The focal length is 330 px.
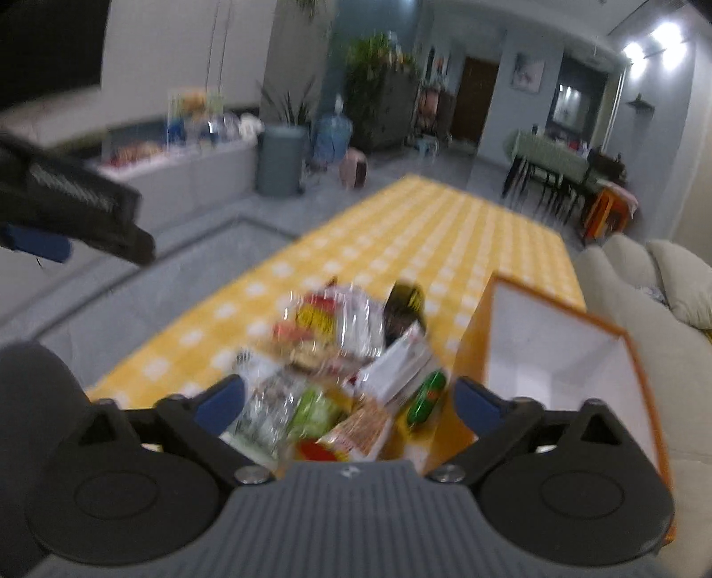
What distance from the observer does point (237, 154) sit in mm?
1545

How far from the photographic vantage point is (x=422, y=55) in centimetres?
380.2

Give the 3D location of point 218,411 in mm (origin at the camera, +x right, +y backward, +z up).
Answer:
(-44, -100, -38)

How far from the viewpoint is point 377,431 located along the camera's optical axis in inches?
9.82

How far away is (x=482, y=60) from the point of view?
3.919 m

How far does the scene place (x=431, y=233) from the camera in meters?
0.705

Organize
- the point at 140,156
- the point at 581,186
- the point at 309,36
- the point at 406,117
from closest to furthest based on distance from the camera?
the point at 140,156 → the point at 309,36 → the point at 581,186 → the point at 406,117

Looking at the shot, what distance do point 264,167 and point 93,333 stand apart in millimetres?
1244

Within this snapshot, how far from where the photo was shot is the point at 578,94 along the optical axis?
3.312 meters

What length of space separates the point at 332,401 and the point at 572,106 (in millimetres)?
5353

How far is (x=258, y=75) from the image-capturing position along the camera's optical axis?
166.7 centimetres

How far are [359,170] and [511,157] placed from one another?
1.772 meters

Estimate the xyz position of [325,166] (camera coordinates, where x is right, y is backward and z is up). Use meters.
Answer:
(-0.205, -2.343, 0.974)

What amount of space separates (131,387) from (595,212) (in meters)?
3.088

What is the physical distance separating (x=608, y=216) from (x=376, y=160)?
2193 millimetres

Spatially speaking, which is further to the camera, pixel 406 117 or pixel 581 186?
pixel 406 117

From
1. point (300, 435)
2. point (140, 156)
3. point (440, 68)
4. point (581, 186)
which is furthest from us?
point (440, 68)

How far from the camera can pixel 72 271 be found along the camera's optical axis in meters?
0.941

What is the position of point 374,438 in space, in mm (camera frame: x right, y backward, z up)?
(17, -243, -110)

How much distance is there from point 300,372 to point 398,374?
9.9 cm

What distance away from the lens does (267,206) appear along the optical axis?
165.6 centimetres

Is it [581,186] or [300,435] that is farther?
[581,186]
